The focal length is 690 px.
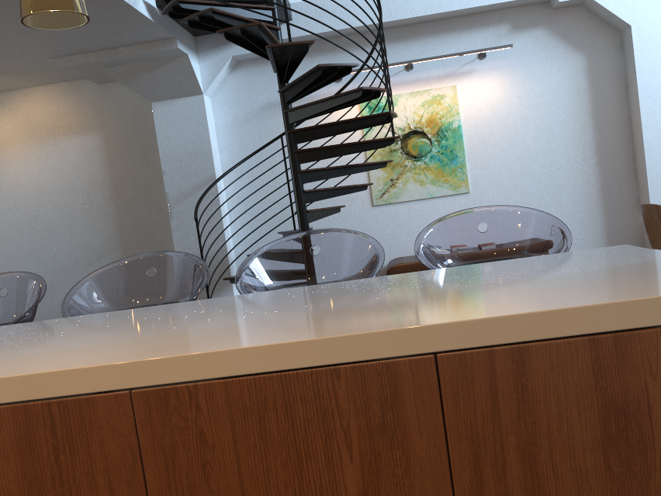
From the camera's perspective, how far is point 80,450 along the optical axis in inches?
50.5

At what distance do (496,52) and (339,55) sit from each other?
173cm

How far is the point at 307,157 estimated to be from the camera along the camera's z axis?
6.40 meters

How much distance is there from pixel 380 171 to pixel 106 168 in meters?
3.21

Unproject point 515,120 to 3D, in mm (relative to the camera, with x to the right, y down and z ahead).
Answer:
(2052, -1410, 7627)

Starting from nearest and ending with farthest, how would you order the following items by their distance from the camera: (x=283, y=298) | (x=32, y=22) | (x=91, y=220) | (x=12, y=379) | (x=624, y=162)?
(x=12, y=379) < (x=32, y=22) < (x=283, y=298) < (x=624, y=162) < (x=91, y=220)

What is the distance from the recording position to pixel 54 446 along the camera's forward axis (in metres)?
1.29

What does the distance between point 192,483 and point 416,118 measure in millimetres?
6839

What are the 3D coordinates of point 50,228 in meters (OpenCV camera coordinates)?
(-3.33, -0.23, 8.26)

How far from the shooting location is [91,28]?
624 cm

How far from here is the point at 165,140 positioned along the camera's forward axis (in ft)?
25.4

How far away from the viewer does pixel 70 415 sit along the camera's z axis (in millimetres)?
1279

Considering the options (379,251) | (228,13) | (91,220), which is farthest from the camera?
(91,220)

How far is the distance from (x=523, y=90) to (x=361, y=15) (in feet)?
6.42

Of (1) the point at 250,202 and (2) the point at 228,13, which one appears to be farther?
(1) the point at 250,202

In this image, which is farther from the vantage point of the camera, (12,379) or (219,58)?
(219,58)

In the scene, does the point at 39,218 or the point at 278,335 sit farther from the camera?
the point at 39,218

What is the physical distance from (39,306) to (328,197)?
4.04 metres

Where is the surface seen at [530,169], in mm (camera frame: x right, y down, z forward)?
(2226, -873, 7651)

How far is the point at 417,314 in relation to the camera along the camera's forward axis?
132 centimetres

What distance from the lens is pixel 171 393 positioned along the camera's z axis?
126 cm

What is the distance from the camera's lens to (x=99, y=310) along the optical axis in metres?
2.58

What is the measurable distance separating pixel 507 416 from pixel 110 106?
25.3 ft
